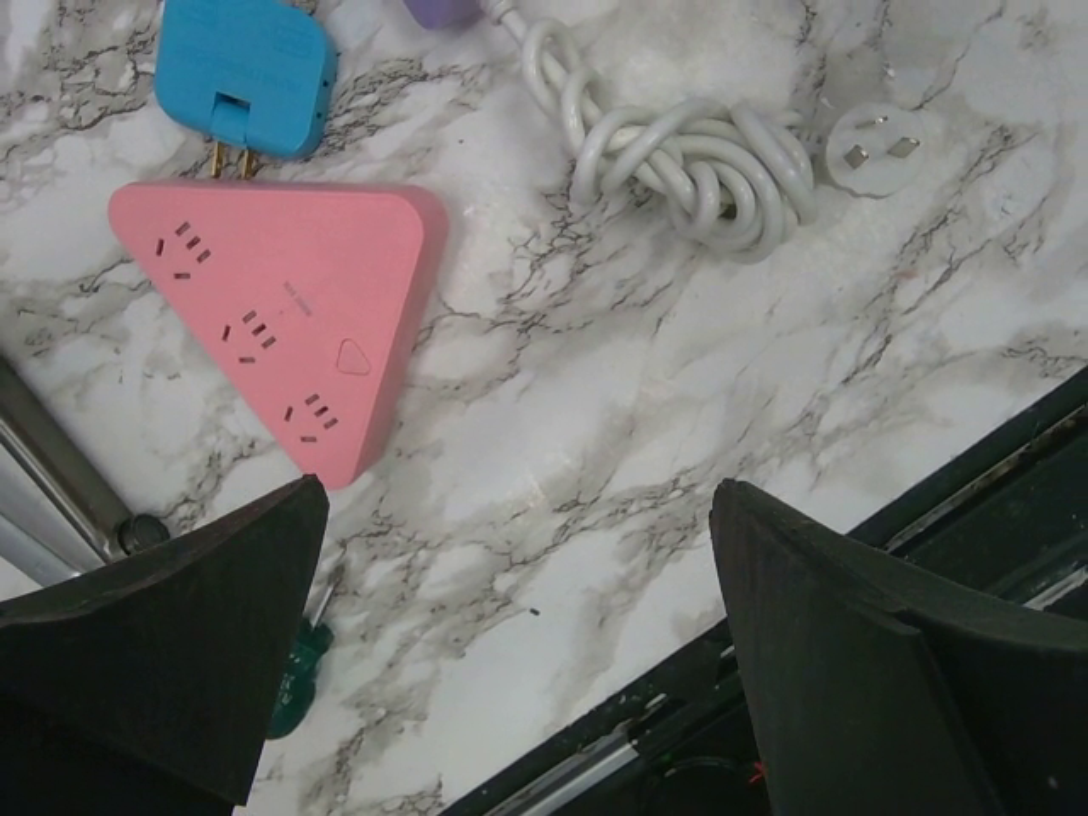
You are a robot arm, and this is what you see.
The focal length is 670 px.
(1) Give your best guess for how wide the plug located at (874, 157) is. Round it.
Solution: It's about 4 centimeters across.
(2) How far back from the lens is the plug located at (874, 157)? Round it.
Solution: That's 28 centimeters.
